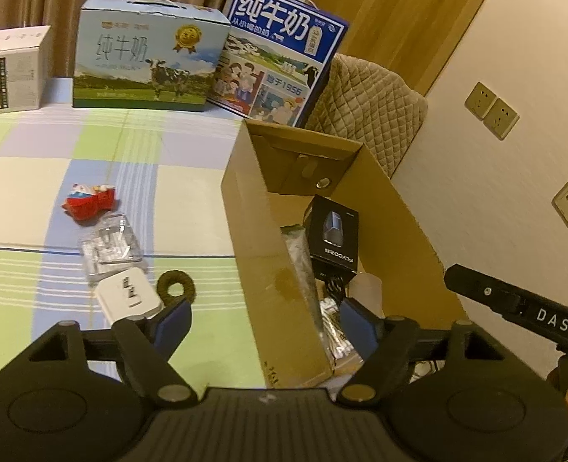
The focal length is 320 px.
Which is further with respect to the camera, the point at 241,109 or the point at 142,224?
the point at 241,109

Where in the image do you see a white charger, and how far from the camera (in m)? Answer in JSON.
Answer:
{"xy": [130, 294], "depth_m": 0.286}

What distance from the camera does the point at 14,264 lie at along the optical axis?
0.27 m

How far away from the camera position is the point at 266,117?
25.06 inches

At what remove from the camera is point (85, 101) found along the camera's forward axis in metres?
0.46

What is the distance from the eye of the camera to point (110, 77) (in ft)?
1.49

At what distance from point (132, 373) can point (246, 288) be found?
11.97 inches

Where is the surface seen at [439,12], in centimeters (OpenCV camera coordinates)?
(43.3, -59.0, 62.6)

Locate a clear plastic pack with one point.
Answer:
[111,246]

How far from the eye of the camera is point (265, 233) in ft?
1.03

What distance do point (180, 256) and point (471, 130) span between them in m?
0.81

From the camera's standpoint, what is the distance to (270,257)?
1.001 ft

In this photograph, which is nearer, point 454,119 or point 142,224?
point 142,224

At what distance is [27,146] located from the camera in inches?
14.46

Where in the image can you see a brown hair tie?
[176, 284]

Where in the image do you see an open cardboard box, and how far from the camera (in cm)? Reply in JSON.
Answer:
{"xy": [275, 263], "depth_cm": 29.1}

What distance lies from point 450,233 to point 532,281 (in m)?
0.29

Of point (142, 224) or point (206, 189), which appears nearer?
point (142, 224)

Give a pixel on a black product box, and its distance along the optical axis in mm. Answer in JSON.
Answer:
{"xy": [334, 237], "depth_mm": 439}

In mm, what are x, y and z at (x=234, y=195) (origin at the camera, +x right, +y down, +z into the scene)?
(-66, -47, 413)

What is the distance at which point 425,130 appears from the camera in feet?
2.90

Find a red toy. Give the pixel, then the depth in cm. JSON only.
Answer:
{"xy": [90, 204], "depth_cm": 33.1}

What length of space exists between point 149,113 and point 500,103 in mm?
855
